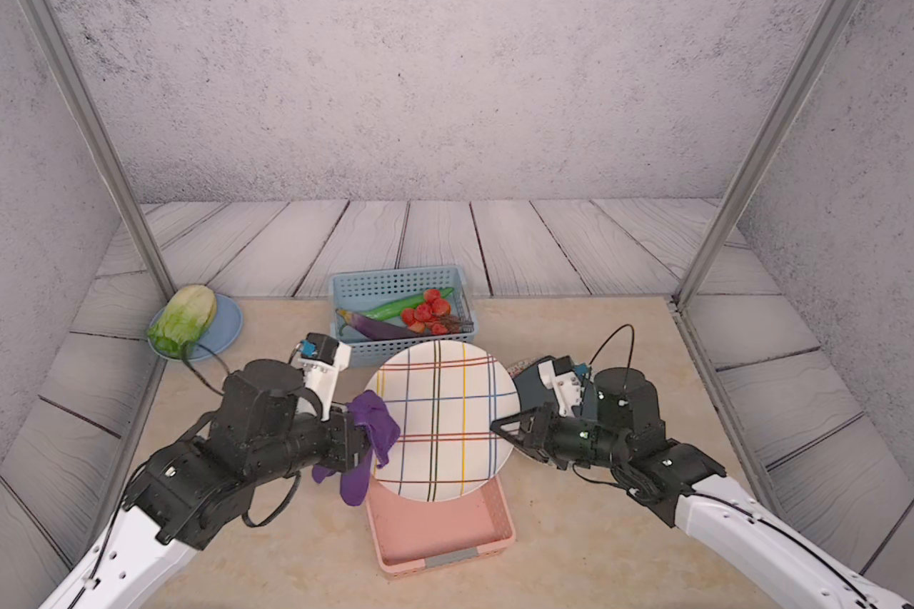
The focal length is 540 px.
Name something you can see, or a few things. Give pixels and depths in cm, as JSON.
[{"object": "green cucumber", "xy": [386, 312], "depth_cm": 118.4}]
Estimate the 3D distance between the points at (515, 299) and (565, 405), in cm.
56.7
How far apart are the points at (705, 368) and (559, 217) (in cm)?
46.0
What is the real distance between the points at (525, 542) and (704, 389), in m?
0.511
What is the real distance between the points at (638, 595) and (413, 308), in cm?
65.9
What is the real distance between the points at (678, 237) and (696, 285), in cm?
13.4
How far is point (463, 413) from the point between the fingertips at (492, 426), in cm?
4.7
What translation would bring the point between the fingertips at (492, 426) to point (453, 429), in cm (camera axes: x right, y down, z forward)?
-5.4, 0.7, 1.7
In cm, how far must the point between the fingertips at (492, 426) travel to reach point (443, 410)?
8.0
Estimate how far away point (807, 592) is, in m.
0.450
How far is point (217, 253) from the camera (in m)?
1.181
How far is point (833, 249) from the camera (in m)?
0.847
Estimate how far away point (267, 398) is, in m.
0.482
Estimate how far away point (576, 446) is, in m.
0.675
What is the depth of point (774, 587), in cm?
47.8
